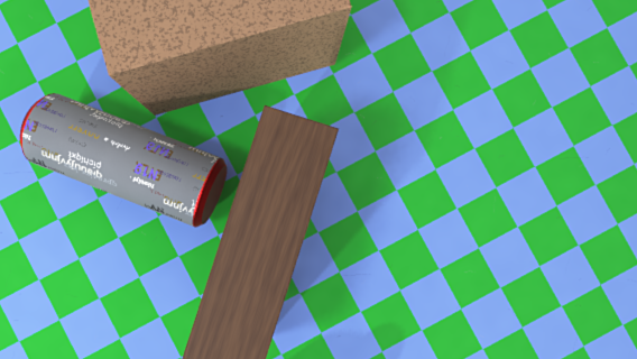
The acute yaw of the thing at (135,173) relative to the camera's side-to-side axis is 21°.
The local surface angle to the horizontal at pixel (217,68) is 90°.
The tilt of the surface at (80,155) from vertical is 71°.
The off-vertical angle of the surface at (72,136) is 87°.
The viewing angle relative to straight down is 8°.
